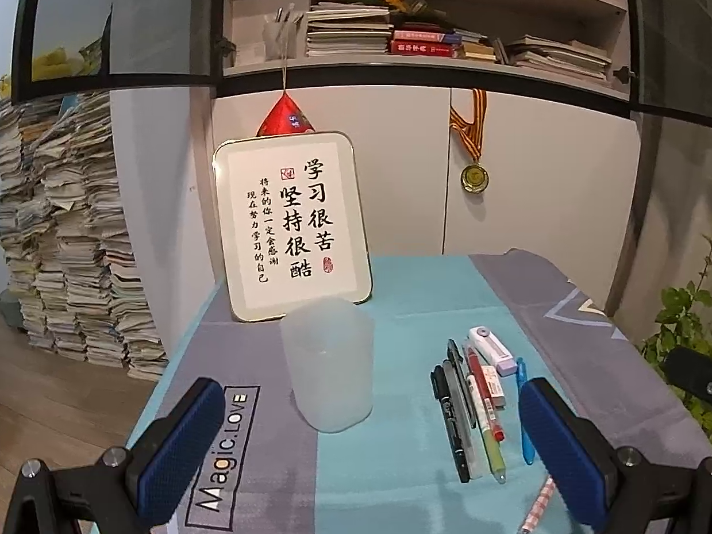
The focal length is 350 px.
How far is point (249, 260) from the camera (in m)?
0.43
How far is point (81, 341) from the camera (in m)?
0.98
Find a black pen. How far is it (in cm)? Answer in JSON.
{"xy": [439, 386], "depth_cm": 33.4}
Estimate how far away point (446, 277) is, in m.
0.54
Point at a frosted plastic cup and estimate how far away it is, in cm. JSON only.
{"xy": [328, 337], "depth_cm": 30.0}
